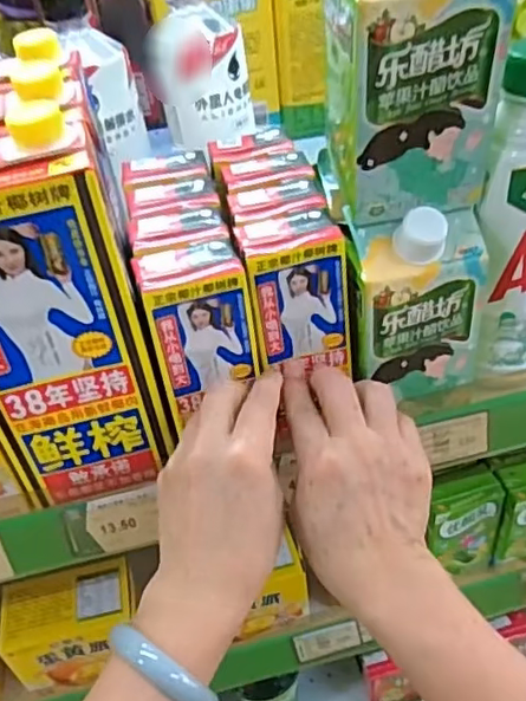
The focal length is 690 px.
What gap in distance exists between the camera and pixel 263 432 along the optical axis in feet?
1.18

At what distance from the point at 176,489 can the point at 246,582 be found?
6.0cm

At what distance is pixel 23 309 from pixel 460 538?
407mm

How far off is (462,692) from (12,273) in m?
0.30

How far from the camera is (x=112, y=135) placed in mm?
532

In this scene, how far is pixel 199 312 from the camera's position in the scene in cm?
37.4

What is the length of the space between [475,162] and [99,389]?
0.767 feet

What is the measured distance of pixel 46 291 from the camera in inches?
13.80

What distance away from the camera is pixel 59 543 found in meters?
0.43

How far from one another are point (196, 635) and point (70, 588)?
0.28 meters

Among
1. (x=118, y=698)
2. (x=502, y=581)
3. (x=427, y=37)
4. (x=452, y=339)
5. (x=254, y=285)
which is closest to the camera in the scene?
(x=118, y=698)

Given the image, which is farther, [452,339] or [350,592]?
[452,339]

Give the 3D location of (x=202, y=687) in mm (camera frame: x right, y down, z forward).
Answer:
(-30, 165, 313)

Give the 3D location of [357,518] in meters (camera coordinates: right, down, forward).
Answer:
(0.049, 0.088, 0.347)

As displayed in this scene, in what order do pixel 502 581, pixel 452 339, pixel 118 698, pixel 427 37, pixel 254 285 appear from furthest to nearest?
pixel 502 581 → pixel 452 339 → pixel 254 285 → pixel 427 37 → pixel 118 698

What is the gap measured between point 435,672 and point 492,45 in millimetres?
297

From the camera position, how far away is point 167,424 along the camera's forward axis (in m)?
0.41

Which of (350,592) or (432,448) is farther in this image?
(432,448)

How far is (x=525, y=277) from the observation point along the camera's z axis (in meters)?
0.41

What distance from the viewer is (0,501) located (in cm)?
41.4

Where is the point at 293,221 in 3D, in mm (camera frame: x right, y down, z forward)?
(17, -68, 400)

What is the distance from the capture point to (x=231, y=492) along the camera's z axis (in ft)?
1.10

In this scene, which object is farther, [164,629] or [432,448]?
[432,448]
